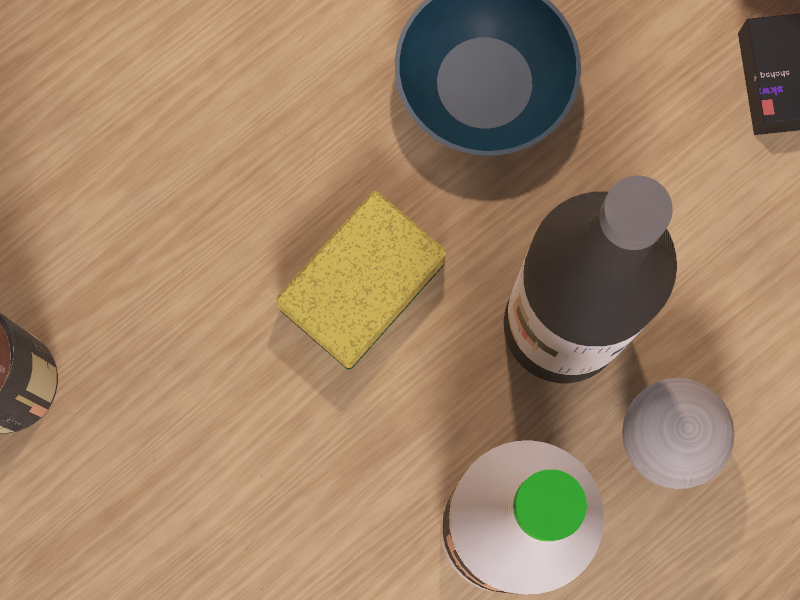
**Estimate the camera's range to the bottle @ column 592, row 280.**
~29.0 in

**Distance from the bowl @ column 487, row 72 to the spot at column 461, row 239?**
~4.4 in

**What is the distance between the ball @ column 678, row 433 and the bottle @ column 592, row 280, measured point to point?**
~7.3 in

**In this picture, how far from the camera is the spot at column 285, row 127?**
~38.8 in

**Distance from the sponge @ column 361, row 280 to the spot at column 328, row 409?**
~3.4 in

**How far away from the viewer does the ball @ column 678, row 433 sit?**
~34.8 in

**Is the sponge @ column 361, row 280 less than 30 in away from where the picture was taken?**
No

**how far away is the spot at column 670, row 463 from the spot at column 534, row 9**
~11.9 in

